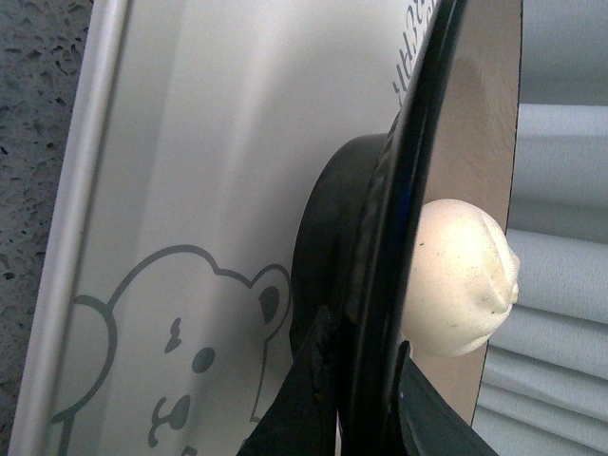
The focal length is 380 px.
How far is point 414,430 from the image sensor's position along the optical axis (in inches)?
2.40

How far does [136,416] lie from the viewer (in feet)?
0.349

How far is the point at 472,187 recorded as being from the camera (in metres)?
0.198

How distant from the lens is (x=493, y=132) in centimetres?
18.8

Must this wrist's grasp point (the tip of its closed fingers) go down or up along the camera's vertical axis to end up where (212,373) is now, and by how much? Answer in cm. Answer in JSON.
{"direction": "down", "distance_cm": 2.7}

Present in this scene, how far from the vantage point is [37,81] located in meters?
0.077

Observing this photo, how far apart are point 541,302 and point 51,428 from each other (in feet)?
1.040

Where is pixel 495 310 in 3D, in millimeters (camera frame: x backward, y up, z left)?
(-129, -27, -66)

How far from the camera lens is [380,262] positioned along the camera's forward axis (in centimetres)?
6.4

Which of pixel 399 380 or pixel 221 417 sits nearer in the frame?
pixel 399 380

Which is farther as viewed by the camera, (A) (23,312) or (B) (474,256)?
(B) (474,256)

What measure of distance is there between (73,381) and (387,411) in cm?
7.3

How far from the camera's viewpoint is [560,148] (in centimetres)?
28.8

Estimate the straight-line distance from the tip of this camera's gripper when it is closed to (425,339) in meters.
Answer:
0.053

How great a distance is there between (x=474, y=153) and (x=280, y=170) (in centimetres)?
10.3

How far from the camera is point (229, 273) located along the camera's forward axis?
0.421ft

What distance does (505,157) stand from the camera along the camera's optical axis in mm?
205

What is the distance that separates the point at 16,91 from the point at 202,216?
2.11 inches

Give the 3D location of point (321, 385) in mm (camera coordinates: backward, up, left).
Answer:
(-70, -28, -3)

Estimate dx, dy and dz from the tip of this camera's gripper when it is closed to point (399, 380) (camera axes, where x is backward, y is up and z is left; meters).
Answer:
(0.029, -0.006, -0.010)

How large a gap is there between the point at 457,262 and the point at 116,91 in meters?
0.112

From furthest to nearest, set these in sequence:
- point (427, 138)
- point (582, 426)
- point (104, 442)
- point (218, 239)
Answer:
1. point (582, 426)
2. point (218, 239)
3. point (104, 442)
4. point (427, 138)

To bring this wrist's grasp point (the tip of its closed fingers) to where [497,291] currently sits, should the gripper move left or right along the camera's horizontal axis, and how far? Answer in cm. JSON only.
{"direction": "right", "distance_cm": 5.8}

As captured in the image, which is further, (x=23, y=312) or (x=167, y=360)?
(x=167, y=360)

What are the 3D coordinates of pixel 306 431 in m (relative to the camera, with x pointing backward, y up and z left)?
(-0.061, -0.032, 0.000)

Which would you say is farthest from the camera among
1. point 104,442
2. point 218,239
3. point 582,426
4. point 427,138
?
point 582,426

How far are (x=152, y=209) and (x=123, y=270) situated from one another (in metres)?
0.017
